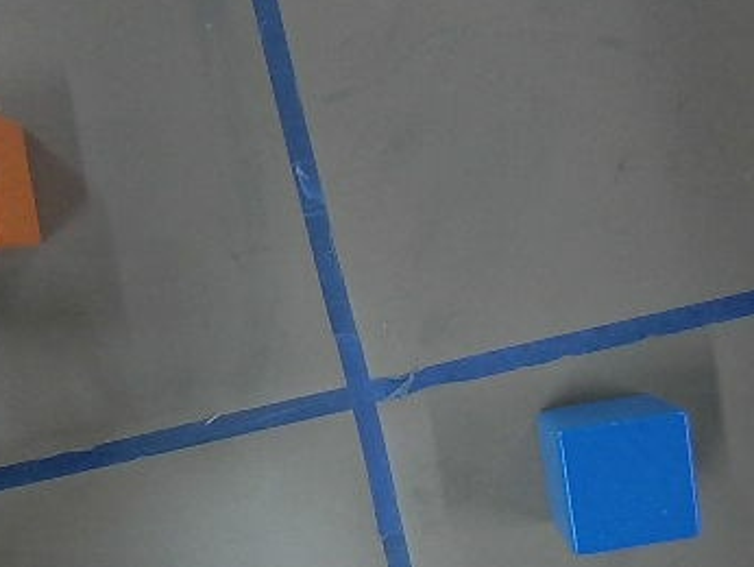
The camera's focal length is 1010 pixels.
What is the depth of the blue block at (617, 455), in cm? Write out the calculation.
Physical size ~ 5.8 cm
Edge pixels: (609, 402), (631, 546)
Apparent size = sqrt((631 - 609)**2 + (546 - 402)**2) = 146 px
Distance = focal length * physical size / apparent size = 1010 * 5.8 / 146 = 40.1 cm
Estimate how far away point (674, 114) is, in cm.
40.5
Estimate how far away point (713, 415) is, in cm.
42.5
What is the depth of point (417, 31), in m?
0.402
